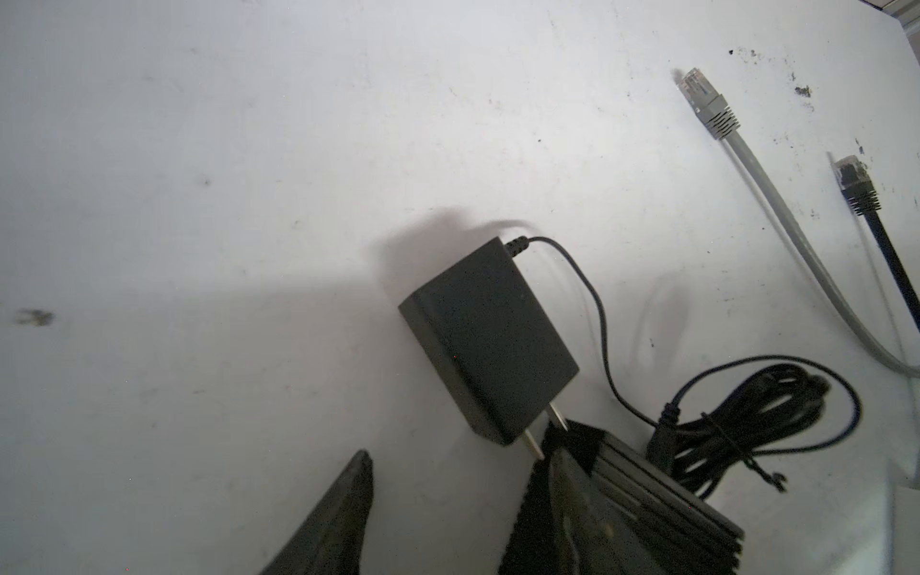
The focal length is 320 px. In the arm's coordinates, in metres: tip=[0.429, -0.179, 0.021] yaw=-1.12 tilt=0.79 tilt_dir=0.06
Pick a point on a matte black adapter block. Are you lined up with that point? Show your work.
Matte black adapter block: at (483, 330)
Spot straight below the gripper: (439, 455)
Offset right in the picture ≈ 0.005 m
Offset up in the picture ≈ 0.036 m
Picture right, in the arm's axes = (cos(yaw), sin(yaw)) = (cos(-1.12), sin(-1.12)) = (0.436, -0.900)
Picture up, in the arm's axes = (-sin(yaw), cos(yaw)) = (0.900, 0.436)
Move = offset right × picture right + offset up × picture up = 0.005 × (0.436, -0.900) + 0.036 × (0.900, 0.436) = (0.035, 0.011) m
New position = tip + move = (0.429, -0.179) + (0.035, 0.011) = (0.464, -0.168) m
Distance to move = √(0.035² + 0.011²) = 0.037 m
Lined up (within 0.02 m)? 0.037 ≥ 0.02, so no
